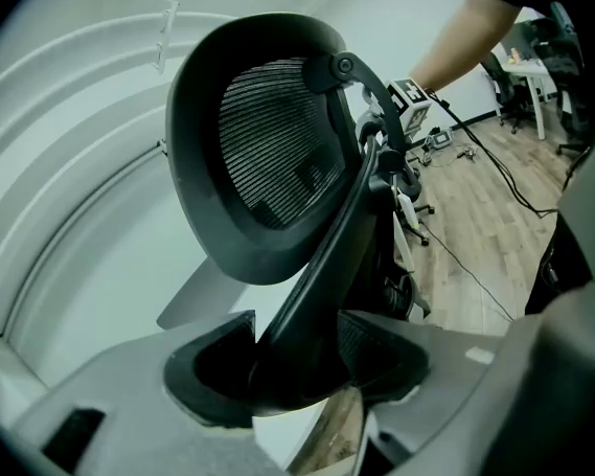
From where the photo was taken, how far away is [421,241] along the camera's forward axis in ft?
3.431

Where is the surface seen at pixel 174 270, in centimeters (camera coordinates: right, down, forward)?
(-70.6, 18.8, 75.2)

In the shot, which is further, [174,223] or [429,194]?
[429,194]

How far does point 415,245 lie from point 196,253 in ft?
5.107

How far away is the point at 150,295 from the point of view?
63.6 centimetres

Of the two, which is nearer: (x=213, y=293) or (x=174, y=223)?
(x=213, y=293)

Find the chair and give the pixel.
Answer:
(269,150)

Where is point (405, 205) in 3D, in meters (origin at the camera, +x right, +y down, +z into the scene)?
(0.596, -0.178, 0.775)

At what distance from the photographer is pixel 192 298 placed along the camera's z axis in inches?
22.21

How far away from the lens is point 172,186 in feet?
2.624

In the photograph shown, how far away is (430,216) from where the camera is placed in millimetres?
1161

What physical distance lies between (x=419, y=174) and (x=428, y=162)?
0.358m

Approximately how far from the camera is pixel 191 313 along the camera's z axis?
1.797 ft

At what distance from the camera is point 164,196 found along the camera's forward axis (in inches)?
30.14

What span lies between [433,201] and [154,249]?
2.236 m

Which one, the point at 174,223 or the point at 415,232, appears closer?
the point at 174,223

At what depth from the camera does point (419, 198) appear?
1370mm

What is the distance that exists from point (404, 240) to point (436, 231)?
0.494m
